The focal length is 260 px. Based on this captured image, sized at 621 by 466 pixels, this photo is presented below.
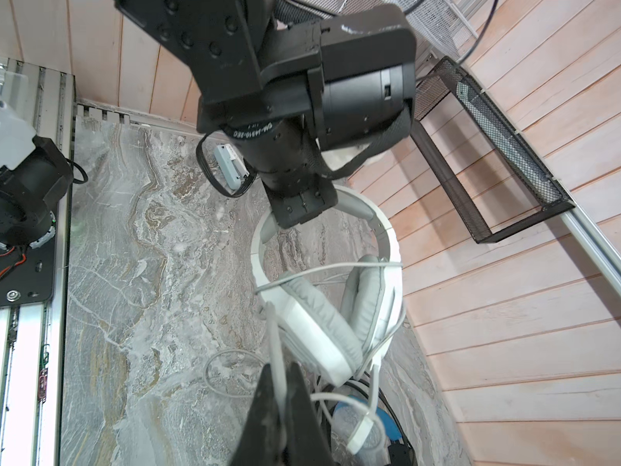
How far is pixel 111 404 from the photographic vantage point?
29.4 cm

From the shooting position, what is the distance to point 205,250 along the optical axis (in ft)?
1.50

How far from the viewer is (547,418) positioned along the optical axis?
0.58 metres

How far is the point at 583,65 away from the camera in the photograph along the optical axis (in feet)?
1.78

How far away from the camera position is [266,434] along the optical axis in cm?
6.1

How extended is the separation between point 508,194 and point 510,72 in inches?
9.66

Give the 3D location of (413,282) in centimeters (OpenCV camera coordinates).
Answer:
(27.4, 12.7, 76.0)

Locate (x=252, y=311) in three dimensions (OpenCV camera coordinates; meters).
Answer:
(-0.108, 0.131, 0.460)

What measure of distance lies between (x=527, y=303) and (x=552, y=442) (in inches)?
9.53

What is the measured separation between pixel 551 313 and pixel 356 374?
53.1cm

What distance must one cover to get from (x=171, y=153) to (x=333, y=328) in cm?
46.9

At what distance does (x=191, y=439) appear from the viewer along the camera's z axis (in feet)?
1.08

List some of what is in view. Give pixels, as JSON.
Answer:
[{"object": "white cable", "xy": [274, 339]}]

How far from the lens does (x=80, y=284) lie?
32.3cm

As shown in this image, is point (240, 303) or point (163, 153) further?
point (163, 153)

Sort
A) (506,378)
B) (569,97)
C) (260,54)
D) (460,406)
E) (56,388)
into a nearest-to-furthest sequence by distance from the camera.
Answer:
(260,54)
(56,388)
(569,97)
(506,378)
(460,406)

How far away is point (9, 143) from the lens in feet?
0.66

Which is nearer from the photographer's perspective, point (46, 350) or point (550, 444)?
point (46, 350)
